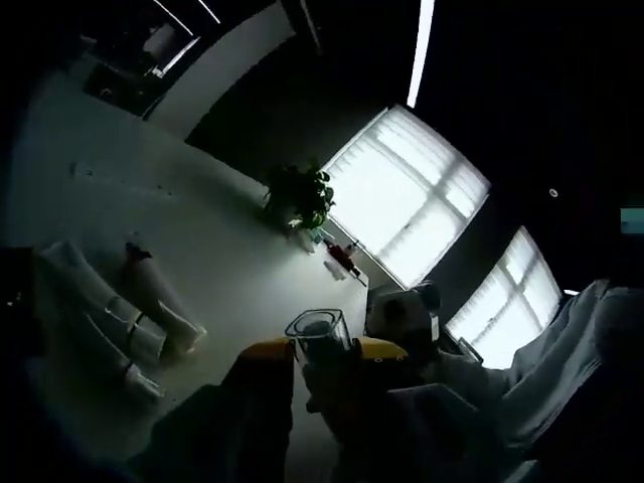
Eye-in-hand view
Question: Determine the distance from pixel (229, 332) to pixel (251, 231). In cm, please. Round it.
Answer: 43cm

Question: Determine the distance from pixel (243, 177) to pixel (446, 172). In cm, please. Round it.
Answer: 236cm

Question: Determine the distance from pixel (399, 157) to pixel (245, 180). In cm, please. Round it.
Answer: 198cm

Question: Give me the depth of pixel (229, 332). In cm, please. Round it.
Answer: 27cm

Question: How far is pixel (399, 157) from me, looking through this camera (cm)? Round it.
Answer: 241cm

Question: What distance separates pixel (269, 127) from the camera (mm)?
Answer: 2633mm

